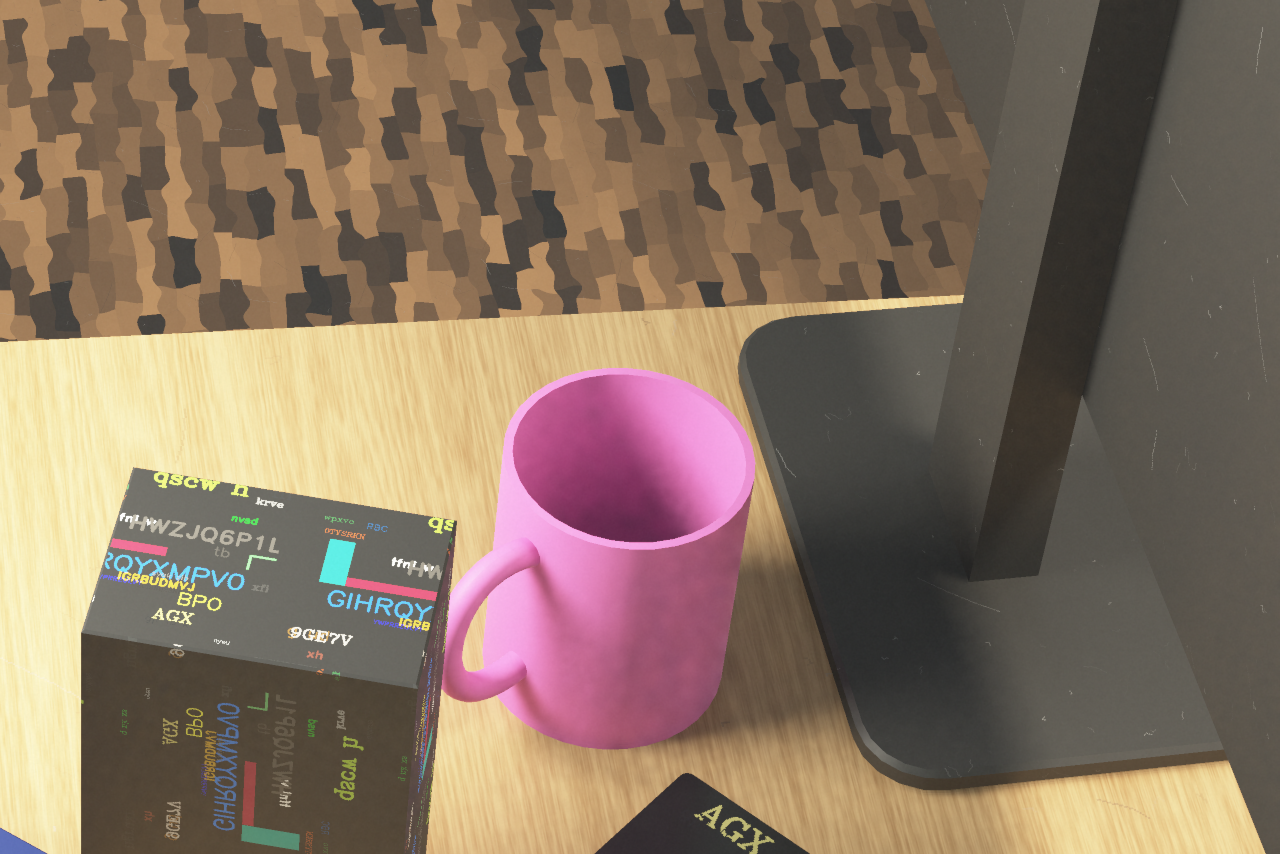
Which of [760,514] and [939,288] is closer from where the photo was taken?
[760,514]

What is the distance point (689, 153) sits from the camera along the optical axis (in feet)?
9.65

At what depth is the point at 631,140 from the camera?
116.01 inches

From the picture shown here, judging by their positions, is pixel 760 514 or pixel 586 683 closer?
pixel 586 683

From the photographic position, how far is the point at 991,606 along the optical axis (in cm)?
141.2

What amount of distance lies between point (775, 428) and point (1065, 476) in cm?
10.4

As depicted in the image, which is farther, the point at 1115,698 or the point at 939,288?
the point at 939,288

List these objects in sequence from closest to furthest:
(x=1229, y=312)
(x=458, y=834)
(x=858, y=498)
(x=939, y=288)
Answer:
(x=1229, y=312) → (x=458, y=834) → (x=858, y=498) → (x=939, y=288)

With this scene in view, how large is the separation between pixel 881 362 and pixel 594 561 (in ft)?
0.74

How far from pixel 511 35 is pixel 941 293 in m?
0.39

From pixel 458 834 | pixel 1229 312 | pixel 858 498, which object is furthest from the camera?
pixel 858 498

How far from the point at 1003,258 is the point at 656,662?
0.571 feet

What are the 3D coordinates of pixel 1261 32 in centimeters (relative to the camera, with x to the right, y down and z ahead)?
(17.8, -11.3, 118.3)

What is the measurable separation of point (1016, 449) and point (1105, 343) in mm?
56

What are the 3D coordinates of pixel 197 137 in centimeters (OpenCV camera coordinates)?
(-31.1, -20.3, 290.5)

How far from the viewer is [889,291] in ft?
9.39

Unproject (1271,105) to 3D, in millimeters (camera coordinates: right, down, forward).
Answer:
(180, -92, 1180)

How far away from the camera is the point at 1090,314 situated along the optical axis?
4.379 ft

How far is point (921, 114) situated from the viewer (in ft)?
9.83

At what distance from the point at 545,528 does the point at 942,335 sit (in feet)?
0.83

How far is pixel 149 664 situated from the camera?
1154 mm

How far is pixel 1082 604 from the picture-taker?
141.7 cm

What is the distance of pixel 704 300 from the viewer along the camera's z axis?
2.84 metres
